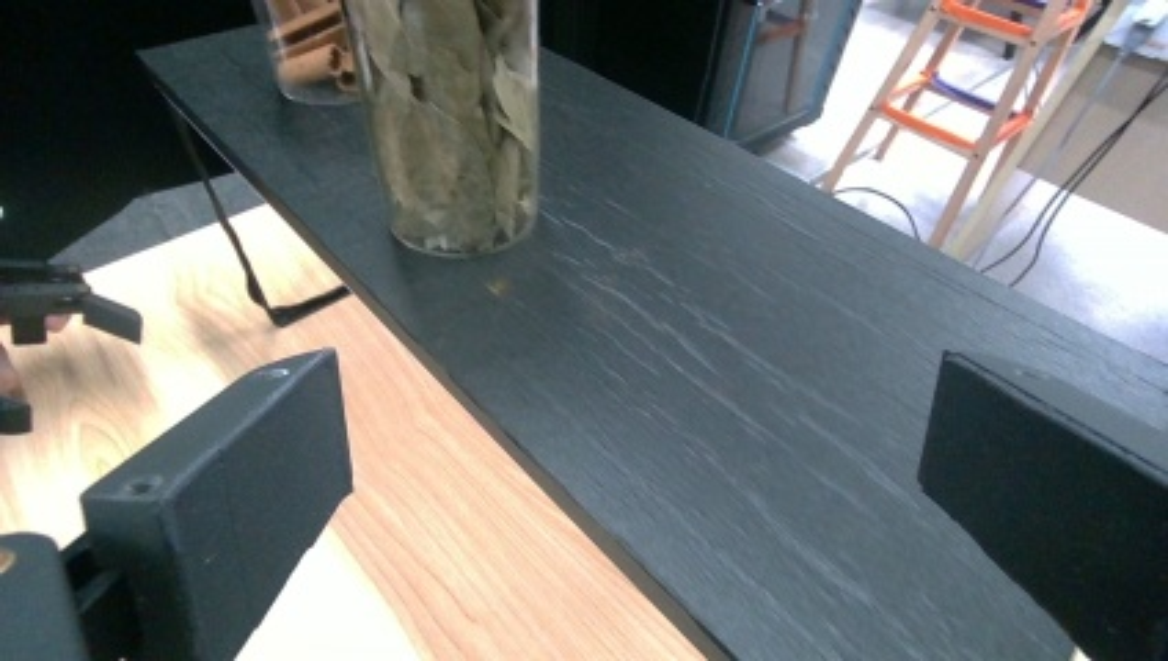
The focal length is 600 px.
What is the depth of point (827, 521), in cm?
17.6
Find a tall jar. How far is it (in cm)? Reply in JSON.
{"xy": [447, 50], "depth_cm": 19.7}
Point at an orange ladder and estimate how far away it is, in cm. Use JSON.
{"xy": [1028, 31], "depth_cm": 133.5}
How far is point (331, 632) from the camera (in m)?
0.350
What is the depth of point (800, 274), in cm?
25.1
